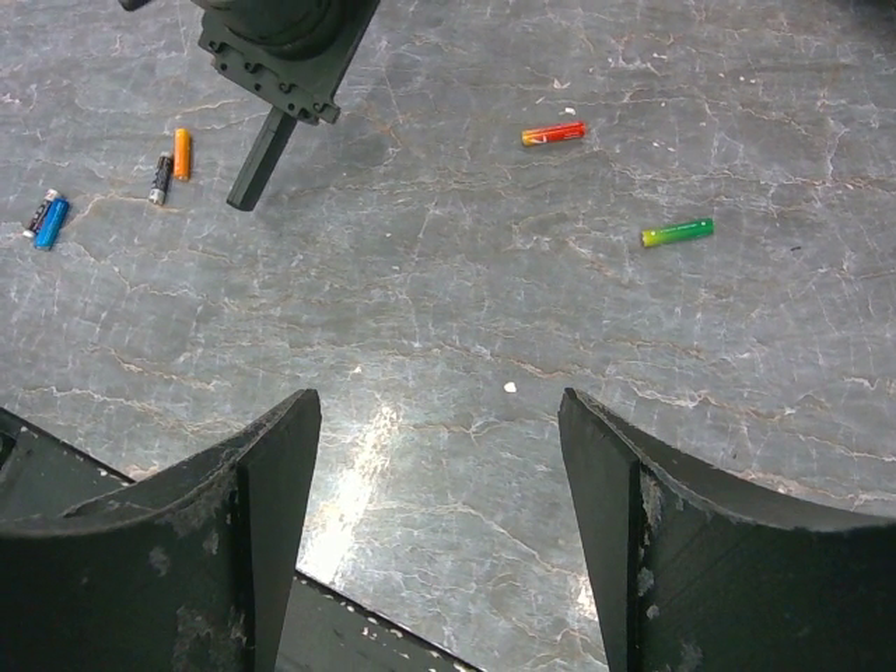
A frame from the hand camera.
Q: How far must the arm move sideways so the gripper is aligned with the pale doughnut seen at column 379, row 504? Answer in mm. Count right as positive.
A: can't see any pale doughnut
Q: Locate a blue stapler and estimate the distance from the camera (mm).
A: no blue stapler in view
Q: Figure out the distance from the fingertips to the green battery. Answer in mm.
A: 253
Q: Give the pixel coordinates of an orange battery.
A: column 181, row 151
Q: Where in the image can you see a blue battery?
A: column 49, row 220
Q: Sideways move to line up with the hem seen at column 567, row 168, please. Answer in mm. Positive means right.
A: not in the image
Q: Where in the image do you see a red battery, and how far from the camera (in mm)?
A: column 553, row 133, 373 millimetres
